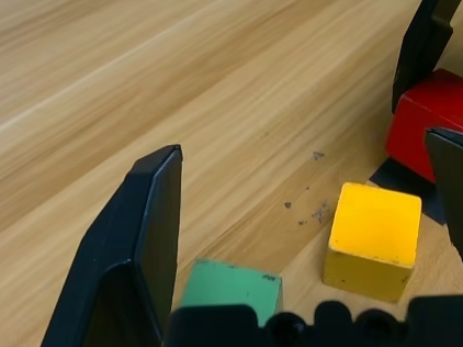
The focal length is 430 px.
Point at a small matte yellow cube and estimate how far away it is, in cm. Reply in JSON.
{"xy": [372, 253], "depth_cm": 18.0}
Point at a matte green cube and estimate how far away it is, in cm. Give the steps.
Location: (215, 282)
Edge pixels: (188, 281), (281, 303)
Size in the image = √((281 - 188)² + (303 - 281)²) = 96 px
Actual size ≈ 3.7 cm
Distance from the camera = focal length × actual size / size in the image = 430 × 3.7 / 96 = 16.6 cm
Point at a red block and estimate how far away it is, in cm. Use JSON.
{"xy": [444, 101], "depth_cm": 22.1}
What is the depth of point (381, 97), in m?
0.29
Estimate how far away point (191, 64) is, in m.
0.33
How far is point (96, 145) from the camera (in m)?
0.28
